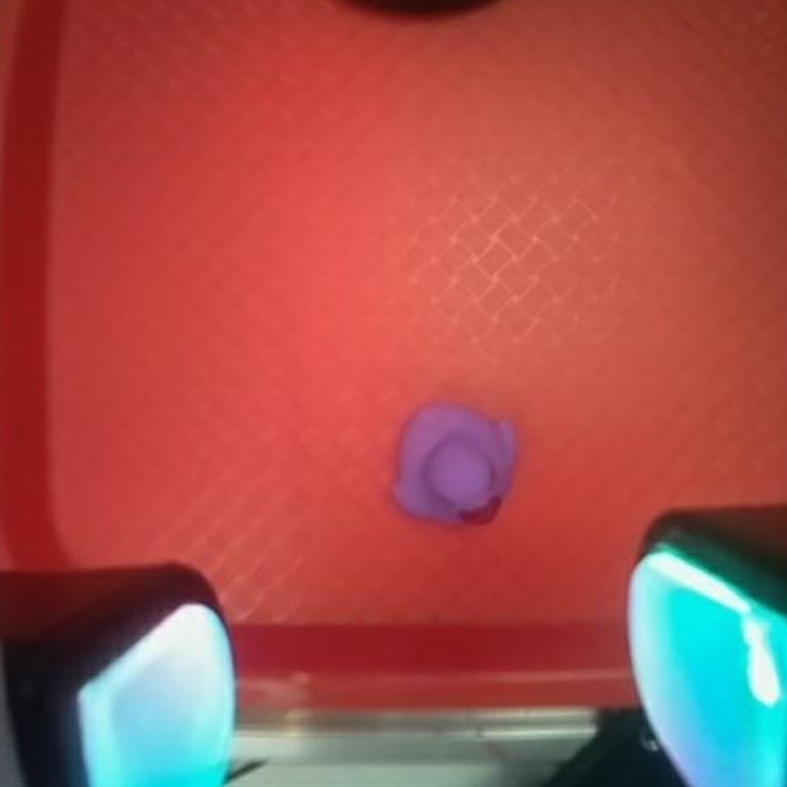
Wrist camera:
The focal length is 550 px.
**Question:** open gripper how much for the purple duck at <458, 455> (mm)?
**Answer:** Approximately 29 mm.

